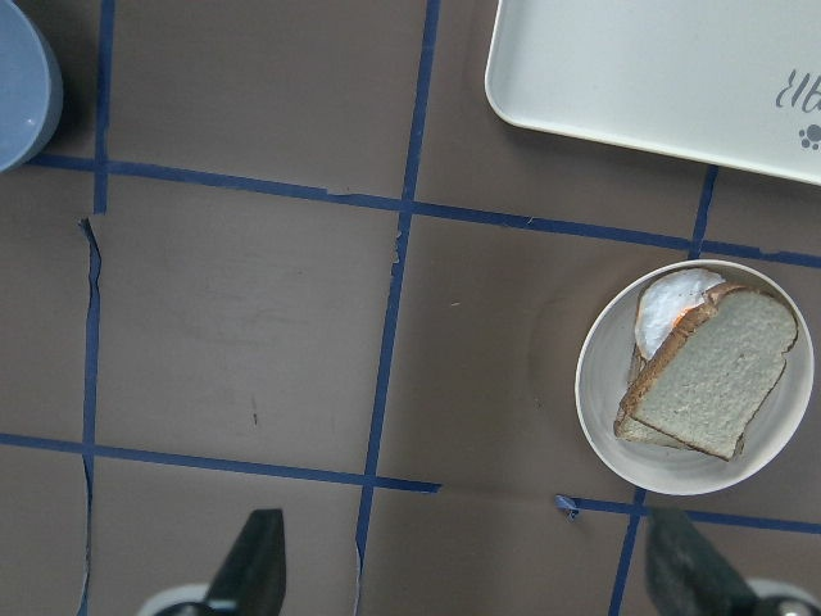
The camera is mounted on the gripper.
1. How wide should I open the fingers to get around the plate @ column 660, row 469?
About 20.0 centimeters.
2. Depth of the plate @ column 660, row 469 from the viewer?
Maybe 51.3 centimeters.
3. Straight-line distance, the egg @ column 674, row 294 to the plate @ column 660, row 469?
Roughly 15.6 centimeters in a straight line.
